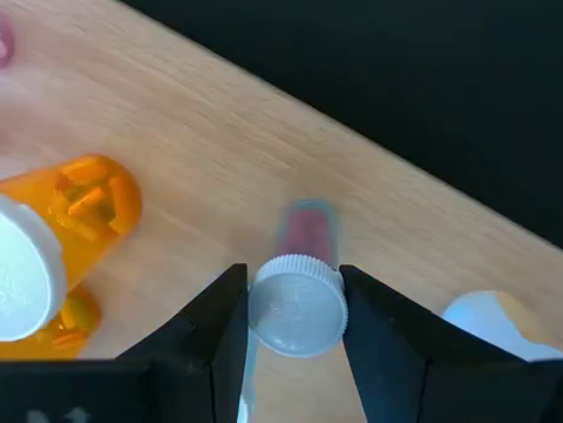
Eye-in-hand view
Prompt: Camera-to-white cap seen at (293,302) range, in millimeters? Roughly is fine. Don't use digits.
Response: ninety-five millimetres

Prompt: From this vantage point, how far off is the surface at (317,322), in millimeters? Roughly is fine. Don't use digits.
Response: ninety-five millimetres

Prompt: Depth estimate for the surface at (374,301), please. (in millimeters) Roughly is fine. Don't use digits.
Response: eighty-two millimetres

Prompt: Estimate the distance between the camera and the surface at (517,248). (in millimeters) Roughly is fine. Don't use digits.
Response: one hundred fifty-three millimetres

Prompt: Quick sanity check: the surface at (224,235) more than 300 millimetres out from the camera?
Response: no

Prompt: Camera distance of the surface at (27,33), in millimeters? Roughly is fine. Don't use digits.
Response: one hundred thirty-seven millimetres

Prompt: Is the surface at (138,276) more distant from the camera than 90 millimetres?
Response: yes

